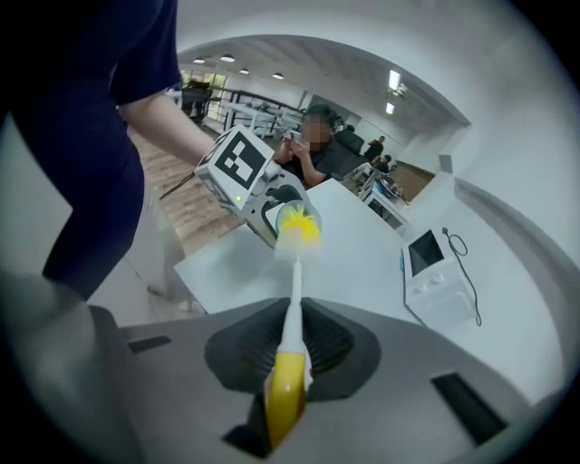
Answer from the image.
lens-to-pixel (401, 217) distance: 1.275 meters
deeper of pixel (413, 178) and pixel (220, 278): Pixel (413, 178)
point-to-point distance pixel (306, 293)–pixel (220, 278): 0.203 meters
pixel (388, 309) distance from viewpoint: 0.386 meters
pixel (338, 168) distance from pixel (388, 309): 1.064 meters
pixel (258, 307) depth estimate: 0.085 meters
